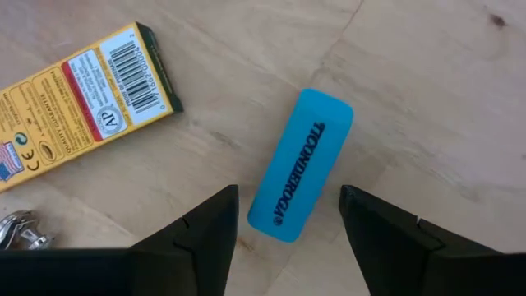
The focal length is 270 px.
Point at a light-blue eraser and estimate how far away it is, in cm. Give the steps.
Location: (303, 160)
Edge pixels: (269, 236), (331, 96)
Size in pixels = √((331 − 269)² + (236 − 96)²) = 153 px
Actual size ≈ 5.7 cm
Distance = focal length × actual size ÷ size in pixels = 270 × 5.7 ÷ 153 = 10.1 cm
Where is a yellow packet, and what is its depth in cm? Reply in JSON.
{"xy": [86, 90], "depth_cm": 10.3}
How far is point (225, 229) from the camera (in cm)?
8.2
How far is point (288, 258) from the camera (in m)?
0.115
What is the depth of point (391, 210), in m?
0.079
